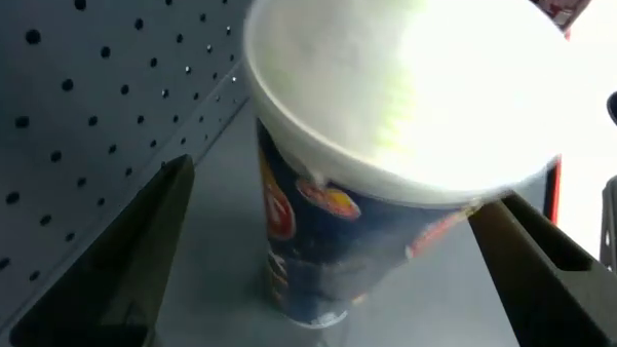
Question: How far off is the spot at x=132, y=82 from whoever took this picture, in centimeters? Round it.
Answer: 20 cm

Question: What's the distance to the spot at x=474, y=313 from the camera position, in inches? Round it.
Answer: 10 in

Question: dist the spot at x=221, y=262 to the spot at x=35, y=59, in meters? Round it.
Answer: 0.17 m

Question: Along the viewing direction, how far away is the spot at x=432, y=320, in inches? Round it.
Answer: 9 in

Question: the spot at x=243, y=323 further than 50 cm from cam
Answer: nope

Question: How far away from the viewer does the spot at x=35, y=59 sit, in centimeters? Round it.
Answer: 15 cm

